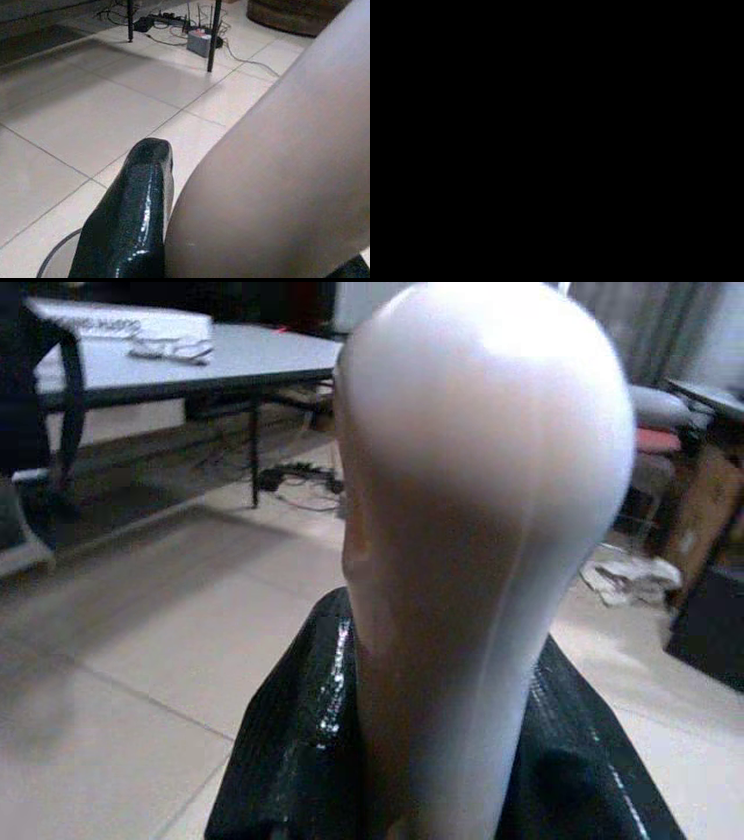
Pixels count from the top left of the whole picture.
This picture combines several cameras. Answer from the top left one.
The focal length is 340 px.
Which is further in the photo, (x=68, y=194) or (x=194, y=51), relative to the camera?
(x=194, y=51)

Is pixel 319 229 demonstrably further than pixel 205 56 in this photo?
No

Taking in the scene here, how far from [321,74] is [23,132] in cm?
115.8

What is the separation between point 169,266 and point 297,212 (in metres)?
0.03

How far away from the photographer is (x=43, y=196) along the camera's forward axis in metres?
0.89

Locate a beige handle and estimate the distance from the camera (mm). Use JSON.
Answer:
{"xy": [305, 168], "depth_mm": 62}

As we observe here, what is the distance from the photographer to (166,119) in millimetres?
1190

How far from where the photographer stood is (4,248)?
775mm

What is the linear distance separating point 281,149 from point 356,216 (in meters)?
0.02

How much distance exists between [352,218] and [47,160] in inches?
40.32

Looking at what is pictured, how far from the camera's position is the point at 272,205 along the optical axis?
0.07m

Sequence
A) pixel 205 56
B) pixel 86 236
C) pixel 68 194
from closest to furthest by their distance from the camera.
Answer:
pixel 86 236, pixel 68 194, pixel 205 56

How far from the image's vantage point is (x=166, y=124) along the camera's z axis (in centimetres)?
116.5

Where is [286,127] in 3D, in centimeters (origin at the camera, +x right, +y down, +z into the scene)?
(1.9, -0.2, 6.4)

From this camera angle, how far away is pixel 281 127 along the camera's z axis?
6.5 centimetres

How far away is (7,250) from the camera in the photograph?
30.38 inches

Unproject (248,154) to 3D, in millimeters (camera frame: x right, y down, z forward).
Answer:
(13, 3, 69)

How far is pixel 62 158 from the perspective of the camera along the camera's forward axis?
100.0 cm
